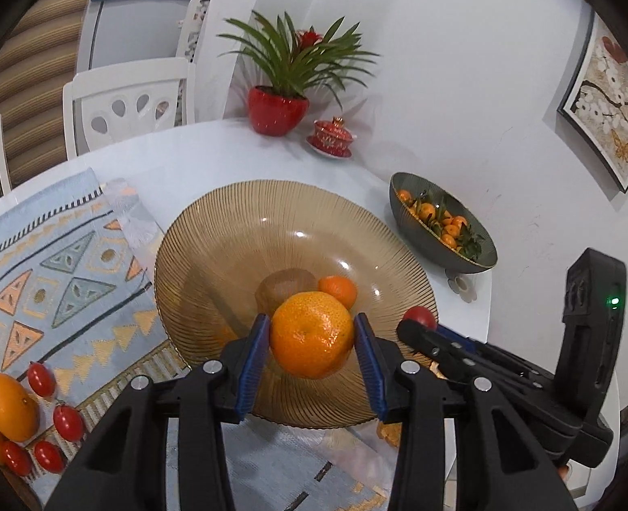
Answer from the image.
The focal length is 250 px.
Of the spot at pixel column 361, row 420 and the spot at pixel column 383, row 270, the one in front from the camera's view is the spot at pixel column 361, row 420.
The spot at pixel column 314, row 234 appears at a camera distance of 12.7 in.
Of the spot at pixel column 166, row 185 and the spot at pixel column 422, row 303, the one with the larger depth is the spot at pixel column 166, row 185.
